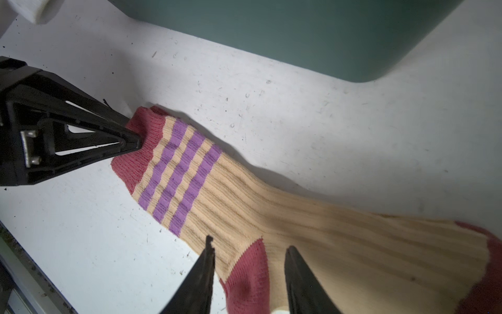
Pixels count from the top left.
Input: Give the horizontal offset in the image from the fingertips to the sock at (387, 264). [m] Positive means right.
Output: 0.091
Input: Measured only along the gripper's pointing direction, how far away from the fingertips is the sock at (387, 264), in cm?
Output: 0.9
